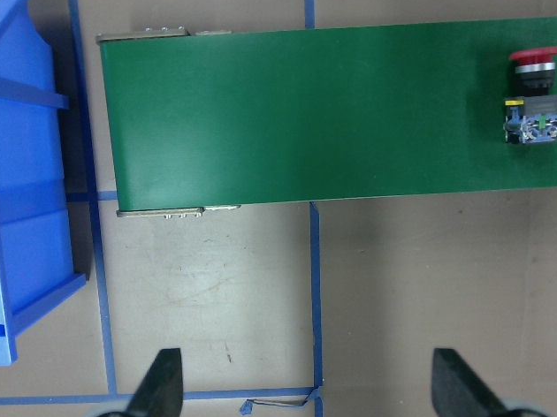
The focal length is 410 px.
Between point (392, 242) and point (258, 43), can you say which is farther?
point (392, 242)

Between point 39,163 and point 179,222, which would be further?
point 179,222

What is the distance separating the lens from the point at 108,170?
0.442 meters

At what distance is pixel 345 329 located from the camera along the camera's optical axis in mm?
470

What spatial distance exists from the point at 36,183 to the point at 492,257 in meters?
0.479

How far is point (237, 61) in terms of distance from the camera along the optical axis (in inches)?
14.23

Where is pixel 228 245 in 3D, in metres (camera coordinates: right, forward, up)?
(-0.055, 0.455, -0.041)

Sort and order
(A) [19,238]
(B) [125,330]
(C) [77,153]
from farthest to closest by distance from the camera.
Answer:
(B) [125,330]
(C) [77,153]
(A) [19,238]

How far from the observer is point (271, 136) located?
1.217 ft

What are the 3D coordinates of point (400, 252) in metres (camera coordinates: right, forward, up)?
(0.136, 0.457, -0.049)

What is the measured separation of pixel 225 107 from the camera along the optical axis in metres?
0.367

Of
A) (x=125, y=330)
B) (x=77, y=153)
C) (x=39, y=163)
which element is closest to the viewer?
(x=39, y=163)

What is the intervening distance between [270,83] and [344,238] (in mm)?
188

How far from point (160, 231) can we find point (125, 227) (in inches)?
1.49

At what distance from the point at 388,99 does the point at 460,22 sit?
9.0 cm

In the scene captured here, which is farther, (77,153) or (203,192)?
(77,153)

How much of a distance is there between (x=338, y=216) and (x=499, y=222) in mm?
178

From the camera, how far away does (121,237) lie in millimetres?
453

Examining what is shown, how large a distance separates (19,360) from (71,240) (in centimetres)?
15.9

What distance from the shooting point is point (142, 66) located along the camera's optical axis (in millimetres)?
360

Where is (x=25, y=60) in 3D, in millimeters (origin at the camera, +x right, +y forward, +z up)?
(-227, 367, 133)

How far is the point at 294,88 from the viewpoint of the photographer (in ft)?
1.199

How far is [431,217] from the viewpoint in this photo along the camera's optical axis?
0.451 m
